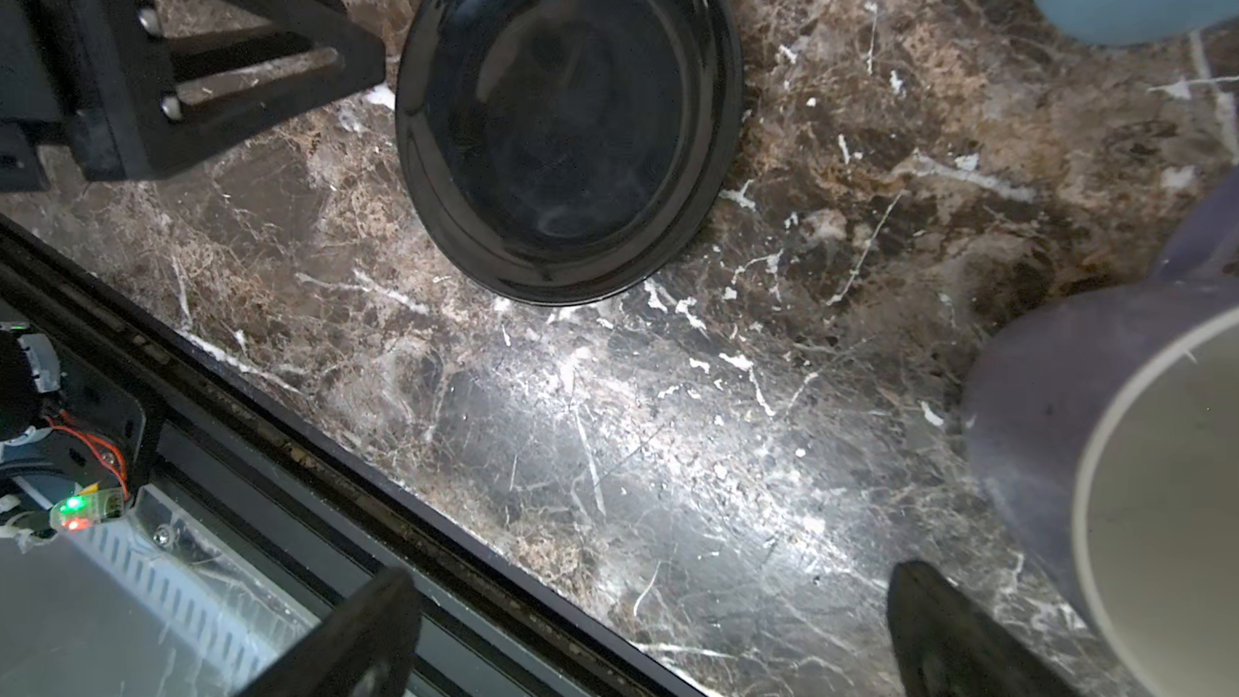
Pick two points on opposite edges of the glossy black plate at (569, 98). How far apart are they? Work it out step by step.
Real span ≈ 14.9 cm
Opposite edges: (395, 98), (742, 98)
Span in the image = 742 - 395 = 347 px
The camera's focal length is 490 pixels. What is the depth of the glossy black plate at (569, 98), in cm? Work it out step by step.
Distance from the camera = focal length × real span / span in the image = 490 × 14.9 / 347 = 21.0 cm
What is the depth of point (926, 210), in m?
0.178
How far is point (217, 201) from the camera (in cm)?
26.8
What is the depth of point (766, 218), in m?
0.193
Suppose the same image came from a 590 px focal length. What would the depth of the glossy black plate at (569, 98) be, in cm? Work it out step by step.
Distance from the camera = focal length × real span / span in the image = 590 × 14.9 / 347 = 25.3 cm
